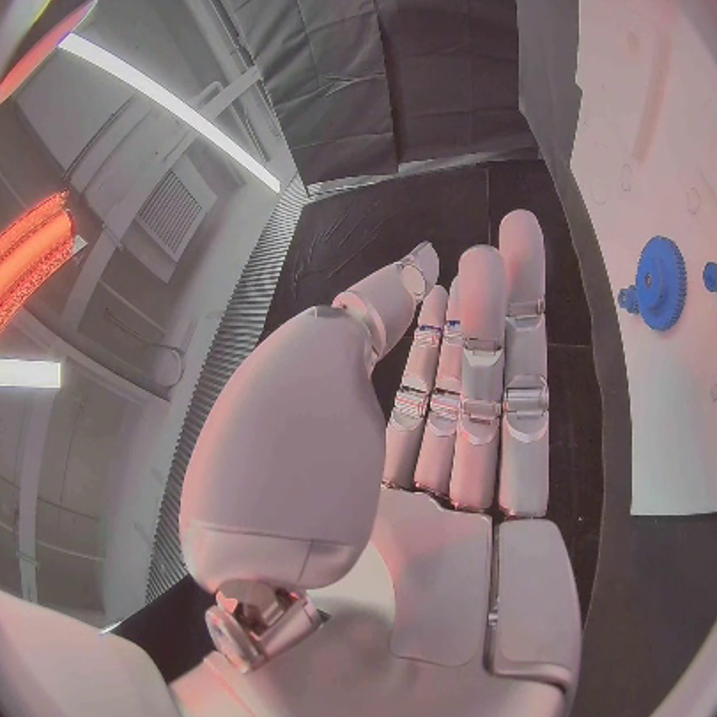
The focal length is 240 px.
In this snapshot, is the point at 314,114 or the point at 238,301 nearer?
the point at 314,114

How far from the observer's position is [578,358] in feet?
1.899

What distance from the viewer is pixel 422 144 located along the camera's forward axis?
3.263 ft

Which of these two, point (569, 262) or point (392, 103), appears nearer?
point (569, 262)

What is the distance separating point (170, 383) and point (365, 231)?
56.06 inches

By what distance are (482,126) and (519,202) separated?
0.361 metres

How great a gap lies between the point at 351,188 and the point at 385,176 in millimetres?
201

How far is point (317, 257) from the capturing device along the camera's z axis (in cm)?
111.8

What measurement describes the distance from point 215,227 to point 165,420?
4.120 feet

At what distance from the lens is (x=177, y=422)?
1.210m

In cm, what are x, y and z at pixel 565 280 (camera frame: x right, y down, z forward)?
(72.4, -21.3, 63.9)

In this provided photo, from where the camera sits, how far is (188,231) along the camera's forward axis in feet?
4.877

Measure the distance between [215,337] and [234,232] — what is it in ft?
2.710

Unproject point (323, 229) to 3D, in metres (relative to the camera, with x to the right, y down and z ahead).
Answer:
(-0.188, -0.542, 1.188)

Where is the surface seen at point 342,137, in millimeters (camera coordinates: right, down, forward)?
(-87, -908, 1037)

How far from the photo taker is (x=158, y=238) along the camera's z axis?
51.08 inches

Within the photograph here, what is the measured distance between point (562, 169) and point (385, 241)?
77.4 centimetres

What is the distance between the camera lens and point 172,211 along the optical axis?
134.6 cm

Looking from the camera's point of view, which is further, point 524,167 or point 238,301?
point 238,301

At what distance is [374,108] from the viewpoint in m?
0.895

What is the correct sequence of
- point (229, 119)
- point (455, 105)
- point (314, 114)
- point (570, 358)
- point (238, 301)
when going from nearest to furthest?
point (570, 358), point (455, 105), point (314, 114), point (238, 301), point (229, 119)

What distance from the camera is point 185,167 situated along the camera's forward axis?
1.362 metres

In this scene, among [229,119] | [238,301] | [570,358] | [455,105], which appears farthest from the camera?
[229,119]
